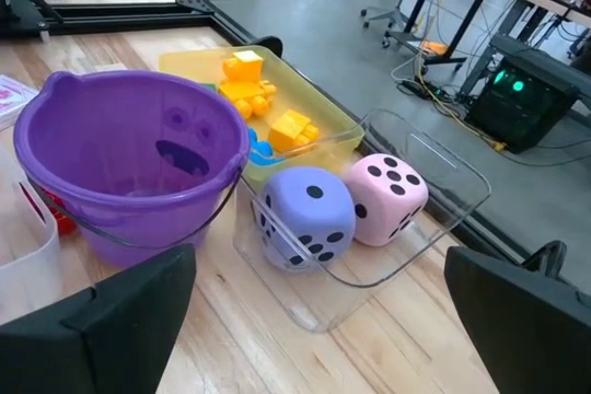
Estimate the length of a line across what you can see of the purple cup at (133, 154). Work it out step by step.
Physical size ≈ 16.6 cm
Opposite edges: (44, 85), (214, 217)
Apparent size = √((214 − 44)² + (217 − 85)²) = 215 px
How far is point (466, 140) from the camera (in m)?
2.528
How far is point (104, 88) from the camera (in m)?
0.312
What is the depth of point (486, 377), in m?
0.349
